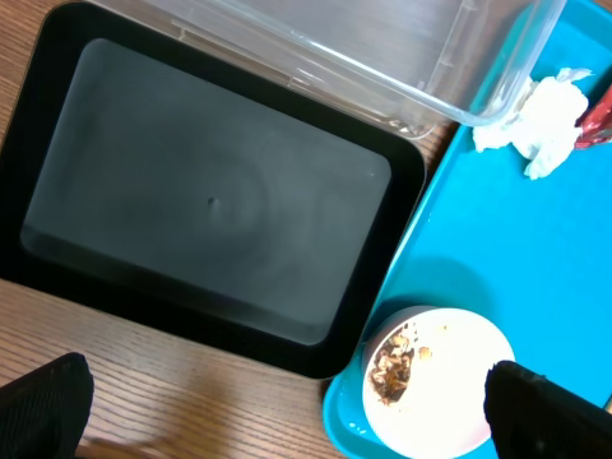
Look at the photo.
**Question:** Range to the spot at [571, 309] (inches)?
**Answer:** Roughly 14.7 inches.

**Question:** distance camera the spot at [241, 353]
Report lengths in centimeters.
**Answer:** Roughly 31.1 centimeters.

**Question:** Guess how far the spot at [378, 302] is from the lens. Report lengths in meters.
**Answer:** Roughly 0.344 meters.

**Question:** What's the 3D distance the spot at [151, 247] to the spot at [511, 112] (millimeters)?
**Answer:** Roughly 291 millimeters.

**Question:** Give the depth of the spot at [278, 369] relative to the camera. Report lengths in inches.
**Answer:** Roughly 12.4 inches.

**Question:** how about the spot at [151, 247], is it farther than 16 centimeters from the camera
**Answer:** Yes.

